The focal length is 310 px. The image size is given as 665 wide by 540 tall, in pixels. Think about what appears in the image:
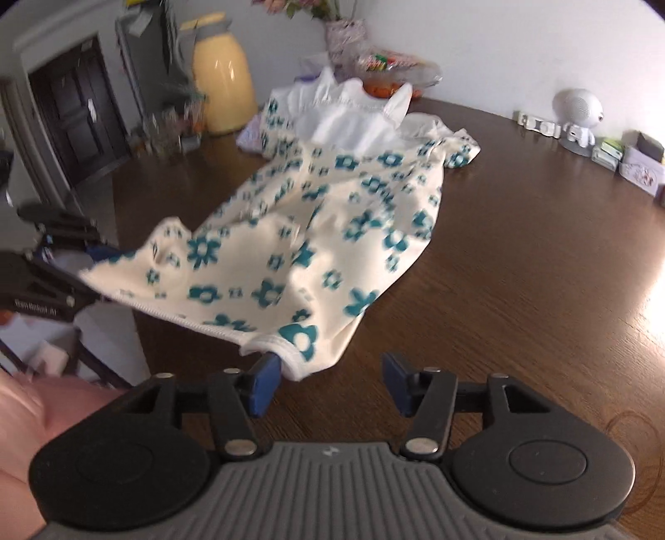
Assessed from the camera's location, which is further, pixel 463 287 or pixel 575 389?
pixel 463 287

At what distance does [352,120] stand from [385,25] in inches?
22.81

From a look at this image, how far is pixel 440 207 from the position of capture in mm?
320

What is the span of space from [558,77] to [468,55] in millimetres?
232

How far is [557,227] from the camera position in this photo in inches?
10.89

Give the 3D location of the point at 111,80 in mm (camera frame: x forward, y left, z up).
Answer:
(2794, 3081, 2817)

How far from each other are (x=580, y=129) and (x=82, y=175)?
5.201m

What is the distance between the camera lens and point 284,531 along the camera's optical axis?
0.035m

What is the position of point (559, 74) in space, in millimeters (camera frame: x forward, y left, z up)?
(403, -468, 430)

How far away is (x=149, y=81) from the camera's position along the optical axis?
215.6 centimetres

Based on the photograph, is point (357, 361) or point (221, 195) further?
point (221, 195)

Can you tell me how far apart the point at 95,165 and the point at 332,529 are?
511.8 centimetres

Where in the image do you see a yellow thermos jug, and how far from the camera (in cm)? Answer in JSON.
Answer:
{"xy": [222, 74], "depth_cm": 56.5}

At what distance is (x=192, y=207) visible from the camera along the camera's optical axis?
0.400 meters

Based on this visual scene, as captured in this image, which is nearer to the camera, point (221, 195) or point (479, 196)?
point (479, 196)

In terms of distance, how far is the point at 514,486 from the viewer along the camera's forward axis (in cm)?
4.0

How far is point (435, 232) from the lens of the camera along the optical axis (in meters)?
0.290

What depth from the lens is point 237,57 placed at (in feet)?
1.845
